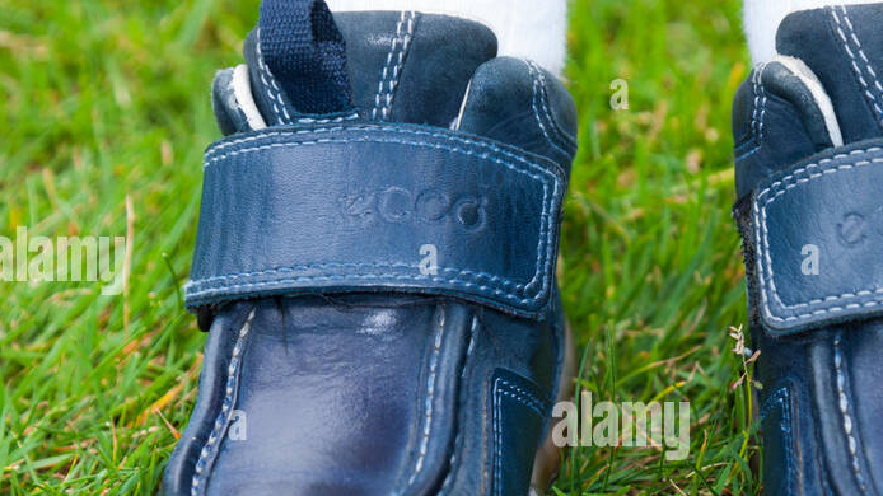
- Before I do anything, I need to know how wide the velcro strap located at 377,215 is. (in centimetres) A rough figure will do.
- Somewhere near 3 centimetres.
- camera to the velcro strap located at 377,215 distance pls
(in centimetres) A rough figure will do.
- 31 centimetres, roughly.
